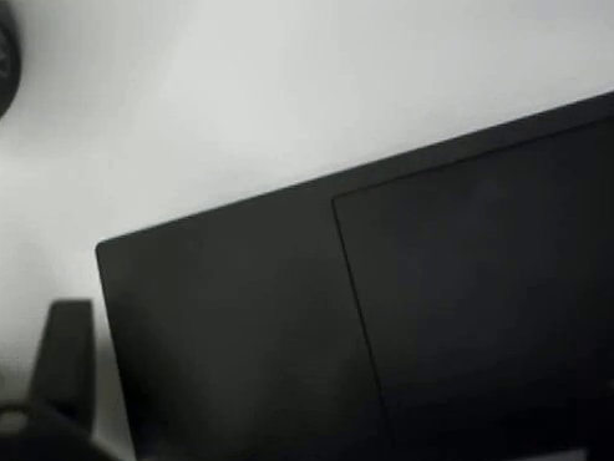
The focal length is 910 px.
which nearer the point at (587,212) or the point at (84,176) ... The point at (587,212).
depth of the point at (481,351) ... 31.8 centimeters.
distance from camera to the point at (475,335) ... 31.9 centimeters.
